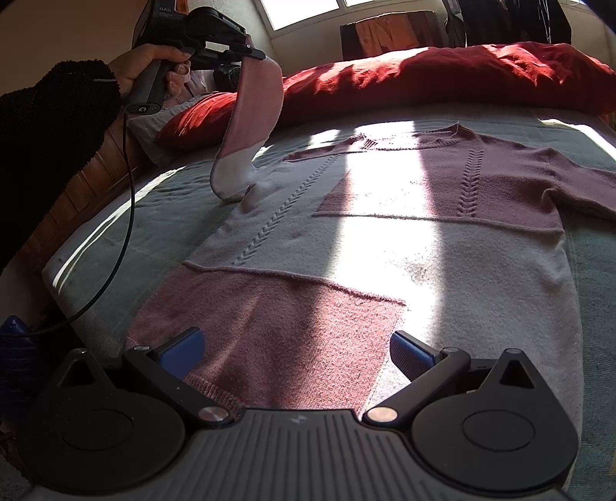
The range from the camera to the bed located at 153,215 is sixty-three centimetres.
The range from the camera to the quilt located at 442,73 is fifty-three centimetres.
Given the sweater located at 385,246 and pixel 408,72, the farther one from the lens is pixel 408,72.
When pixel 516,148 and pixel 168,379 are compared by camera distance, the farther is pixel 516,148.
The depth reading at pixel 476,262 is twenty-one centimetres.
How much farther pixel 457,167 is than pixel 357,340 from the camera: eleven centimetres.
